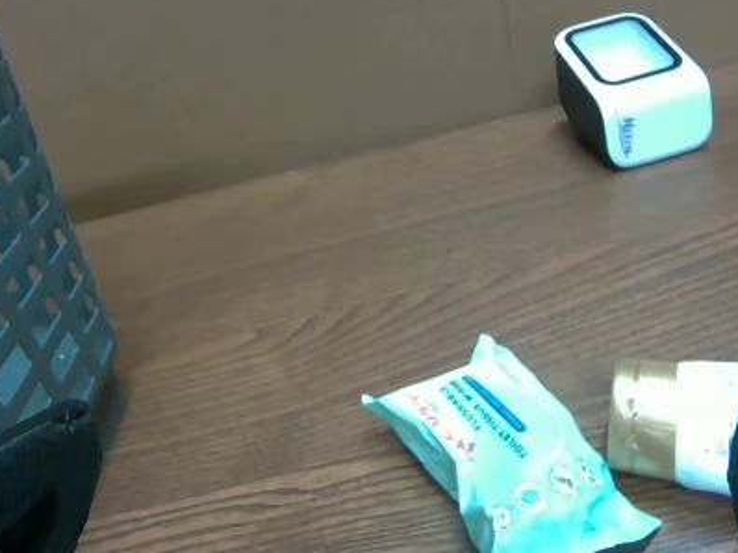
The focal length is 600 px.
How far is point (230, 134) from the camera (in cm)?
61.8
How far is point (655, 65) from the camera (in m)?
0.474
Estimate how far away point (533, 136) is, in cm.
57.0
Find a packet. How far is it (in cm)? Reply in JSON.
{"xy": [483, 424], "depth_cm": 26.0}
